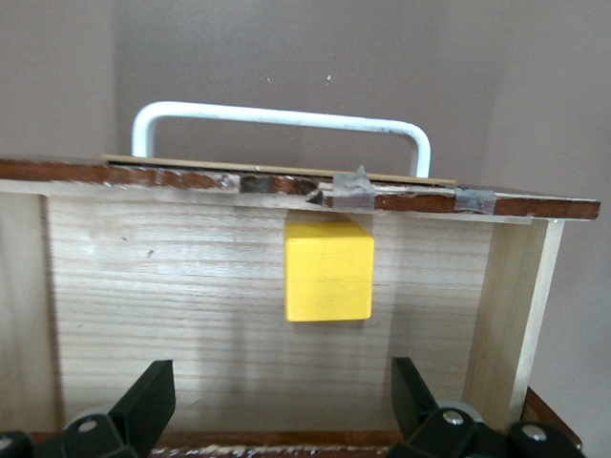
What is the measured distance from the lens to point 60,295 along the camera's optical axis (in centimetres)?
24.2

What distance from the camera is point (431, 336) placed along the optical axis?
27.2 cm

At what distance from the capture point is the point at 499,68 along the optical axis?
13.54 inches

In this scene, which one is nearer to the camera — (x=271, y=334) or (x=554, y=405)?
(x=271, y=334)

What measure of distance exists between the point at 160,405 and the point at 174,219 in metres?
0.130

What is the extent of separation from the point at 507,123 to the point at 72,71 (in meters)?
0.402

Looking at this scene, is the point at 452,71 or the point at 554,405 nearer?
the point at 452,71

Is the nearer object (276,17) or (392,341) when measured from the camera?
(392,341)

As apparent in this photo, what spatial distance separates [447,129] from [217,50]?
22.4 centimetres

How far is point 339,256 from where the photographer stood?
0.660ft

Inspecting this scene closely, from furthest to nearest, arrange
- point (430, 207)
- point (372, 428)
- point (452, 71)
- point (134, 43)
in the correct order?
point (452, 71)
point (134, 43)
point (372, 428)
point (430, 207)

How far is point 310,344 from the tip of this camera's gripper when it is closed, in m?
0.105

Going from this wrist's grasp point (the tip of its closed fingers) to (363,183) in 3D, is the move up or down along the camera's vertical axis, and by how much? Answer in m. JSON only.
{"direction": "up", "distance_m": 0.082}

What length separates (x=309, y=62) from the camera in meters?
0.329

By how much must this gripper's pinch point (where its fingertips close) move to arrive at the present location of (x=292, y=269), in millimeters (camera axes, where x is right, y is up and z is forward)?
(3, 39, 37)

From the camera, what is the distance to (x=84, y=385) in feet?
0.843

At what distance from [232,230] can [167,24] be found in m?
0.202

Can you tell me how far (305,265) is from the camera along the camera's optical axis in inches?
7.90

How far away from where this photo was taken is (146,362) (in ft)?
0.844

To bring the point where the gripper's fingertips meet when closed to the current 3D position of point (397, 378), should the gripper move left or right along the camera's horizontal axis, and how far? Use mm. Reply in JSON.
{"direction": "right", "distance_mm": 45}

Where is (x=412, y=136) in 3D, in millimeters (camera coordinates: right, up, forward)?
(59, 52, 206)

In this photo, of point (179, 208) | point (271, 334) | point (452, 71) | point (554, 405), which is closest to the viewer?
point (179, 208)

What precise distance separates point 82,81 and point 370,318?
0.313 meters

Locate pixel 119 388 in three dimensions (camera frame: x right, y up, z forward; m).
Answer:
(-0.133, -0.112, 0.260)

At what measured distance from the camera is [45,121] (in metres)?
0.323

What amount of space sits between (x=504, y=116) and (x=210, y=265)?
309 mm

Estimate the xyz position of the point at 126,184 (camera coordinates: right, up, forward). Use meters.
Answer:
(-0.082, 0.021, 0.166)
